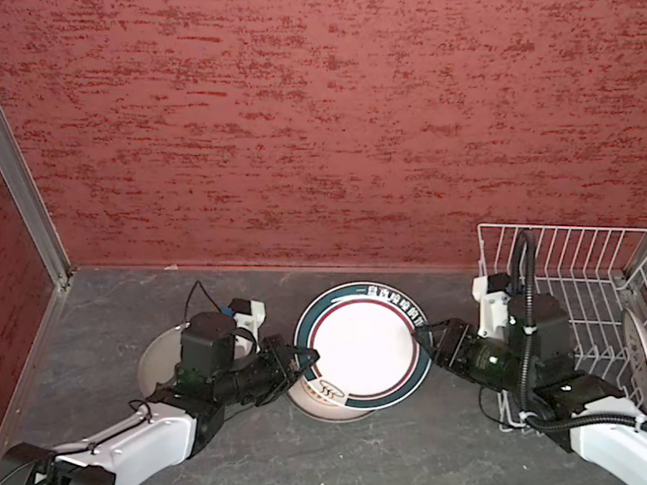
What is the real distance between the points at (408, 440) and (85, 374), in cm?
58.7
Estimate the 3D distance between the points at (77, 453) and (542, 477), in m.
0.730
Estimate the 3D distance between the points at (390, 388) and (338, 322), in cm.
13.1
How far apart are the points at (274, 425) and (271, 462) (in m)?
0.070
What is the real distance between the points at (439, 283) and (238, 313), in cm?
53.9
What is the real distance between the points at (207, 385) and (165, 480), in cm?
30.1
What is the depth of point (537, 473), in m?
0.969
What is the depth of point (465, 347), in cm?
77.0
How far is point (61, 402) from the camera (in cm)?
105.2
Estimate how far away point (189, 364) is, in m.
0.722
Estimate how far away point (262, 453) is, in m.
0.981
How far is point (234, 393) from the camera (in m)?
0.777
